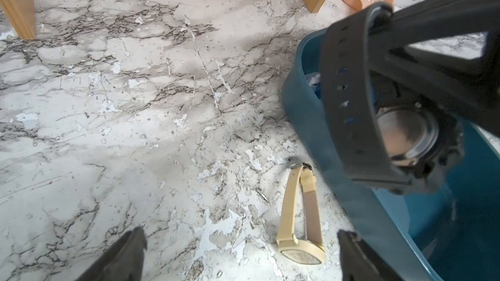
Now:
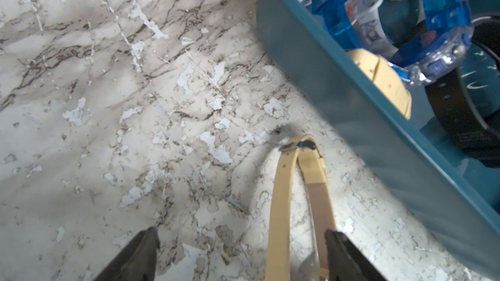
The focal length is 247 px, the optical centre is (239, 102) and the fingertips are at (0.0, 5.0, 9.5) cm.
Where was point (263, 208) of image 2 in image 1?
[277, 201]
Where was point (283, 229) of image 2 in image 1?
[289, 214]
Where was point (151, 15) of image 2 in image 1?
[227, 80]
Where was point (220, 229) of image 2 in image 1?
[250, 207]
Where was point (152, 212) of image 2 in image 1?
[214, 186]
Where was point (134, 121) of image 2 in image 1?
[210, 133]
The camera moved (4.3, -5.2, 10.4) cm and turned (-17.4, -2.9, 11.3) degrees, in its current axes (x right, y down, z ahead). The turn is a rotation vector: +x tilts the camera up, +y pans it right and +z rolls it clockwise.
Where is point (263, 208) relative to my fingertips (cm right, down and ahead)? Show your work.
Match in image 1: (277, 201)
Lens distortion: small
With the camera's turn undone = (277, 201) rotated by (17.4, 2.9, -11.3) degrees = (298, 112)
Disparity in y = 112 - 208 = -96 px
Pixels from centre = 112 - 102 = 10 px
Depth = (focal length * move down - pixels from centre * move ahead) / disparity = (247 * (-5.2) - 10 * 10.4) / (-96) = (-1284.4 - 104) / (-96) = -1388.4 / (-96) = 14.5 cm
Right of the camera: about 1.4 cm
Down from the camera: about 5.8 cm
Offset = (right, down, depth) - fingertips = (1.4, 5.8, 14.5) - (0.0, 5.0, 9.5) = (1.4, 0.8, 5.0) cm
Between the fingers? no
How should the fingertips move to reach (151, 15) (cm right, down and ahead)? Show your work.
Match in image 1: (227, 80)
Lens distortion: small
With the camera's turn undone = (227, 80) rotated by (17.4, 2.9, -11.3) degrees = (227, 2)
Disparity in x = 227 - 151 = 76 px
Pixels from centre = 227 - 239 = -12 px
Depth = (focal length * move right - pixels from centre * move ahead) / disparity = (247 * 4.3 - (-12) * 10.4) / 76 = (1062.1 - (-124.8)) / 76 = 1186.9 / 76 = 15.6 cm
Right of the camera: about -5.5 cm
Down from the camera: about -5.1 cm
Offset = (right, down, depth) - fingertips = (-5.5, -5.1, 15.6) - (0.0, 5.0, 9.5) = (-5.5, -10.1, 6.1) cm
Between the fingers? no
